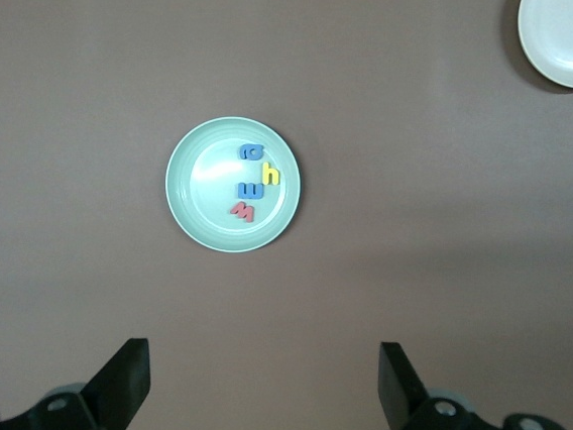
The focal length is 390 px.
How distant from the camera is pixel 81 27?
23.17 inches

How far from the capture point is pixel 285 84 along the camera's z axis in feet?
1.920

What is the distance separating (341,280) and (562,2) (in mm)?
515

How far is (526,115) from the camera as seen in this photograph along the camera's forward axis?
57.8cm

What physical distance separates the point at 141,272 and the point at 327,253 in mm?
295

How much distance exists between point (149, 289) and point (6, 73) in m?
0.398

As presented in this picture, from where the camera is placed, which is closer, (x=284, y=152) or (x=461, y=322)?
(x=284, y=152)

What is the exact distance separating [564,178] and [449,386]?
14.54 inches

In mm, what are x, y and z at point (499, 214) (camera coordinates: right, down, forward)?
(327, -1, 593)

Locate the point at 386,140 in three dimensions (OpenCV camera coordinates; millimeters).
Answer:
(151, -112, 588)

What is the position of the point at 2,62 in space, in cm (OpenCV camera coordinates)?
(-43.5, -23.4, 59.7)

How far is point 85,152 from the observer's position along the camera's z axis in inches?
23.84

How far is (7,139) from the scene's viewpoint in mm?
608

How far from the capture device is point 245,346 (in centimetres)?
62.8

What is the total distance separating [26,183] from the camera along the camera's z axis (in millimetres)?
613

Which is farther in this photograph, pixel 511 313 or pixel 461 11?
pixel 511 313

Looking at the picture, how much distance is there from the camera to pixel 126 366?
130 mm

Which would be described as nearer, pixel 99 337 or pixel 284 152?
pixel 284 152

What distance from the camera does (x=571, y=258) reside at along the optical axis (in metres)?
0.596

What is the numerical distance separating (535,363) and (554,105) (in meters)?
0.402

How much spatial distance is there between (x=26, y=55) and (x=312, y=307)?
0.587m
